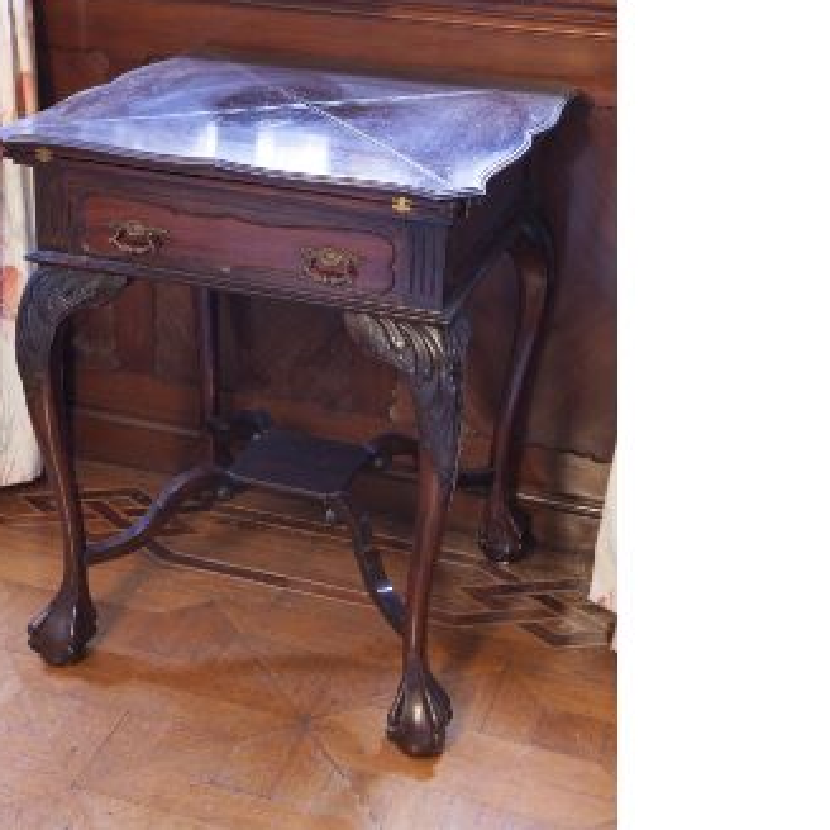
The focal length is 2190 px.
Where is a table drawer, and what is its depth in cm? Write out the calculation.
Position in the image: (236, 244)
Edge pixels: (82, 223), (393, 266)
Size in pixels = √((393 − 82)² + (266 − 223)²) = 314 px
True size ≈ 40.3 cm
Depth = focal length × true size / size in pixels = 2190 × 40.3 / 314 = 281.1 cm
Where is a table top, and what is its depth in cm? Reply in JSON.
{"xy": [299, 127], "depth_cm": 289.8}
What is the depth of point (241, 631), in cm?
325.7
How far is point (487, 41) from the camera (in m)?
3.237
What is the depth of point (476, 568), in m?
3.464
